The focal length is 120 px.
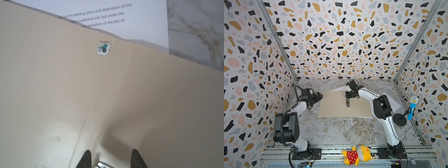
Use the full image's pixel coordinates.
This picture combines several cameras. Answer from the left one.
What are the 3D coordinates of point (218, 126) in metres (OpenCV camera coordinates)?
(0.083, 0.031, 0.091)

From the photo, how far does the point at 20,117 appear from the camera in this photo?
0.129 m

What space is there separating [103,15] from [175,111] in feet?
0.353

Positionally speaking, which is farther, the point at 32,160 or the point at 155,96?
the point at 32,160

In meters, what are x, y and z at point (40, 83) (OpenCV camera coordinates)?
(-0.075, 0.000, 0.125)

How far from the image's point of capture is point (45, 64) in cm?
12.5

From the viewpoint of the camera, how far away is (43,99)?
0.123 m

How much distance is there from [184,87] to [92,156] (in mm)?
101

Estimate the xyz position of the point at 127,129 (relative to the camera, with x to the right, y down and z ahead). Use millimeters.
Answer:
(14, 38, 104)

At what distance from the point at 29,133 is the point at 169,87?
0.484ft

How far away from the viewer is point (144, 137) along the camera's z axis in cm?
10.1

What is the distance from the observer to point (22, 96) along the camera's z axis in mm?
129

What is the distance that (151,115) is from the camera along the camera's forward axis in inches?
3.97

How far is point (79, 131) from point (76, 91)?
0.036 m

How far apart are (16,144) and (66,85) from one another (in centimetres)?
8.6

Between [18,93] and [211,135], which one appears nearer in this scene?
[211,135]

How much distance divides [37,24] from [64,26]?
35mm

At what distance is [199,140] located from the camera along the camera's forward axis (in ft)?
0.305

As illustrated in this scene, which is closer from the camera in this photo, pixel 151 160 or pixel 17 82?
pixel 151 160

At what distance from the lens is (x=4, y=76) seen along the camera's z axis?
0.450 feet

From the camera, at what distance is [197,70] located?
98mm
